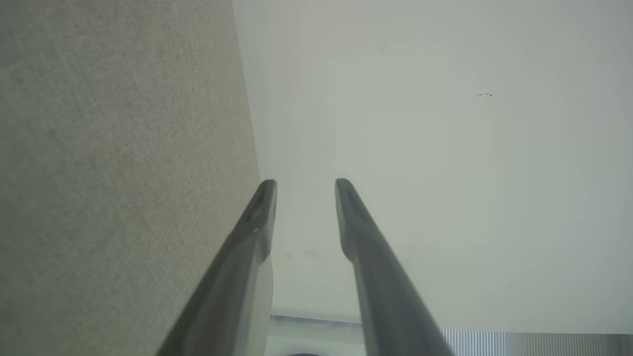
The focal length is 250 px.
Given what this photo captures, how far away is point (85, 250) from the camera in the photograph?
0.400 feet

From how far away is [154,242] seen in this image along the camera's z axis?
6.66 inches

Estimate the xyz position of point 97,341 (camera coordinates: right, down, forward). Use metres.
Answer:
(-0.124, 0.093, 0.134)

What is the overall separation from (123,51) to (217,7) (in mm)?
135

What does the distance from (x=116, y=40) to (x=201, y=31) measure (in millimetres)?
91

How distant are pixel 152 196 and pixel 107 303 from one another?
0.066 metres

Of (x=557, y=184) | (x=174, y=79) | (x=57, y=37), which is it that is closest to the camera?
(x=57, y=37)

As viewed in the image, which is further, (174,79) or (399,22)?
(399,22)

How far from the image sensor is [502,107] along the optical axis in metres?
0.515

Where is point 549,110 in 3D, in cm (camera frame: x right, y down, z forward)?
(49.8, -14.4, 50.3)

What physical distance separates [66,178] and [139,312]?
105 mm

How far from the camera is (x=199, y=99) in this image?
0.207 metres

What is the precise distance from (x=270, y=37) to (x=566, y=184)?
778mm

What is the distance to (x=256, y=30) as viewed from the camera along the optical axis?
0.518 meters

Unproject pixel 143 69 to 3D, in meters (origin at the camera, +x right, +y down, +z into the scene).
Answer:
(-0.106, -0.066, 0.144)

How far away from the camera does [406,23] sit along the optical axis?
1.544 feet

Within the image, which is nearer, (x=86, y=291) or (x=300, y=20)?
(x=86, y=291)

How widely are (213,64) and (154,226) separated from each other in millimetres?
153

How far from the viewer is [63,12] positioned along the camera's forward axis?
97 millimetres

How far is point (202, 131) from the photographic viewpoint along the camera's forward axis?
0.714 ft

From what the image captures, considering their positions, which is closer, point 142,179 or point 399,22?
point 142,179

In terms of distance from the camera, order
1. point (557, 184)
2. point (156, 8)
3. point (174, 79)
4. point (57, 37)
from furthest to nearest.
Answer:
point (557, 184) > point (174, 79) > point (156, 8) > point (57, 37)

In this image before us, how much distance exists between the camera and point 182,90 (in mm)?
183
